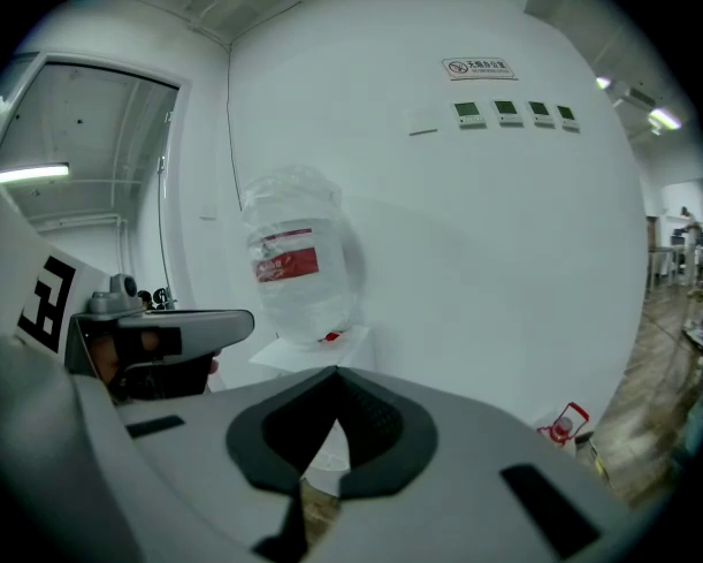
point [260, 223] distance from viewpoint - 34.2 cm.
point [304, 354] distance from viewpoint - 41.0 cm.
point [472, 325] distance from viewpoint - 44.7 cm.
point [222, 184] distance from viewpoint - 66.7 cm.
